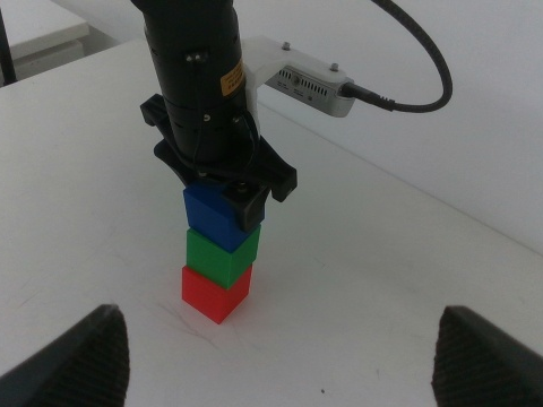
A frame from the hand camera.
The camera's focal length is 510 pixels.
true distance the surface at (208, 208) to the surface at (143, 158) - 12.1 in
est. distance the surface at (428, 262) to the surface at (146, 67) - 21.6 in
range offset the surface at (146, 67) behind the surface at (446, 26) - 10.7 in
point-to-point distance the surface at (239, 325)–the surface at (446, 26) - 15.6 in
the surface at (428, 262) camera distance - 24.0 in
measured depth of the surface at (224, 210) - 15.7 in
